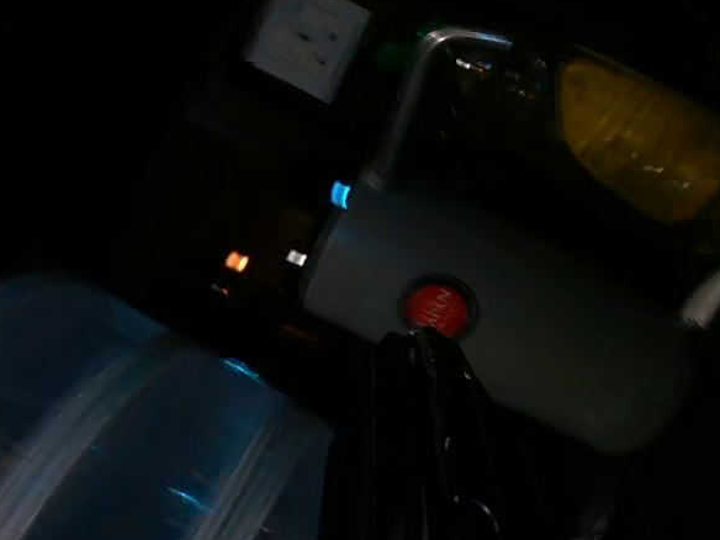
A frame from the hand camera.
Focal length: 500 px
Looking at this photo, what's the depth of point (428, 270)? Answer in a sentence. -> Relative to the camera, point (428, 270) sits at a depth of 31.0 cm.
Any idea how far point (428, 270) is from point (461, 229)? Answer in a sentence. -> The actual distance between point (428, 270) and point (461, 229) is close to 3.5 cm.
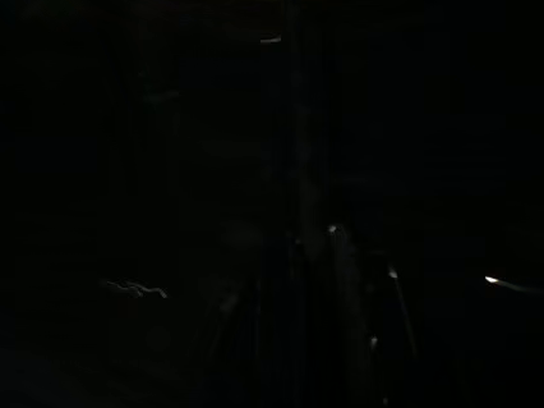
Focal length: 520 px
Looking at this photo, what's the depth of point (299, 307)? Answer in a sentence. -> Relative to the camera, point (299, 307) sits at a depth of 8.6 cm.
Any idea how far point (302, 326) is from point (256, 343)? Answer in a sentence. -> The actual distance between point (302, 326) and point (256, 343) is close to 1.0 cm.
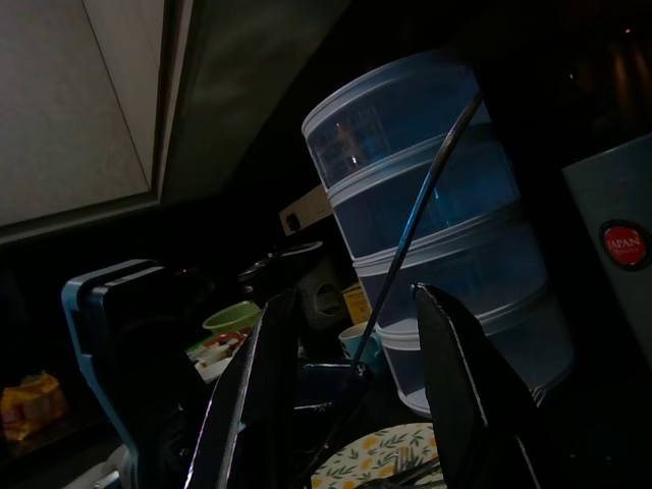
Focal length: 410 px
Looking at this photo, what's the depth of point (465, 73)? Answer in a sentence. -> Relative to the camera, point (465, 73) sits at a depth of 47.1 cm.
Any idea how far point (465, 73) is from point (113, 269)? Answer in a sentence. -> The actual distance between point (465, 73) and point (113, 269) is close to 43.4 cm.
